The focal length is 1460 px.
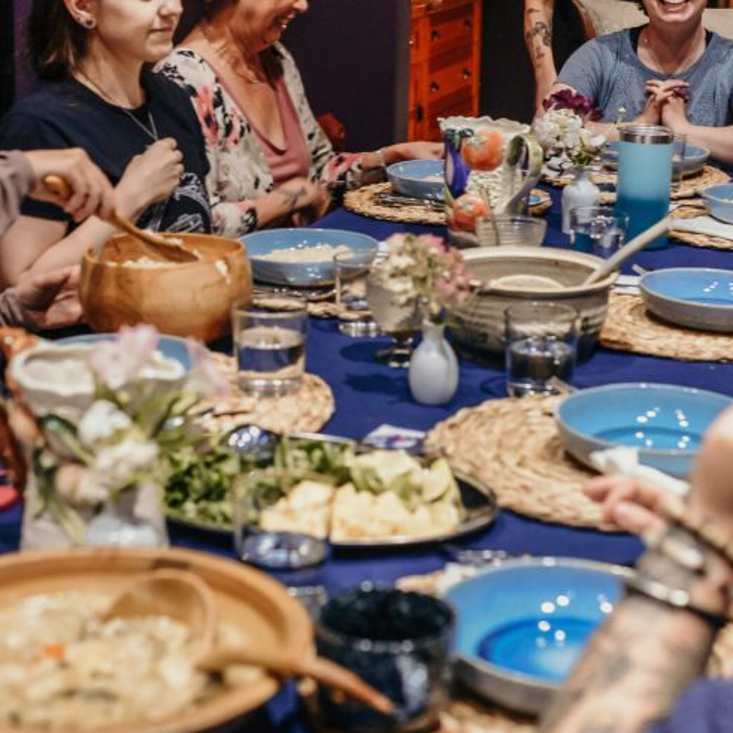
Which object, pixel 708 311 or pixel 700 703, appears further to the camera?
pixel 708 311

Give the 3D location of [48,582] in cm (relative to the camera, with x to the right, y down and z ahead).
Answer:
(-25, 17, 117)

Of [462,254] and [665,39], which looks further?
[665,39]

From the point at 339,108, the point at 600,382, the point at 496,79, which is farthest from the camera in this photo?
the point at 496,79

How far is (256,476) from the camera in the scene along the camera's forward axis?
4.54ft

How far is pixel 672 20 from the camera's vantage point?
12.3 ft

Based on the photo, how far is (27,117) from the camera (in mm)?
2547

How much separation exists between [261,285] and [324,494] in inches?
40.7

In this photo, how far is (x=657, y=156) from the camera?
2.60 m

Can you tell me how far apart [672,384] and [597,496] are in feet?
2.55

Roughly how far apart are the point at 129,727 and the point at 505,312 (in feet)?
3.44

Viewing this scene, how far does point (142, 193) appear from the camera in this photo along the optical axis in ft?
7.73

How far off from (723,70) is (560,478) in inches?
99.1

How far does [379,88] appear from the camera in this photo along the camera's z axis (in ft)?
17.0

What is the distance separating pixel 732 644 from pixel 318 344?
993 millimetres

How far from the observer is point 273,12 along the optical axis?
10.3ft

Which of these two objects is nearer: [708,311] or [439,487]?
[439,487]

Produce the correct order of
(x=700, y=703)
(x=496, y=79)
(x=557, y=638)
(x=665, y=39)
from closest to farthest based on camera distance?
(x=700, y=703) < (x=557, y=638) < (x=665, y=39) < (x=496, y=79)

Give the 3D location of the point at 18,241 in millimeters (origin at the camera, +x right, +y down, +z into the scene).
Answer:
(-574, -207, 2405)

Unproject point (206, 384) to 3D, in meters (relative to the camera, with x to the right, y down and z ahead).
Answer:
(-0.14, 0.02, 1.30)

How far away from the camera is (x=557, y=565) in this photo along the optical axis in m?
1.27

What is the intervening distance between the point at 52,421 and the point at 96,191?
77 cm

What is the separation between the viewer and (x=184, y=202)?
280 cm
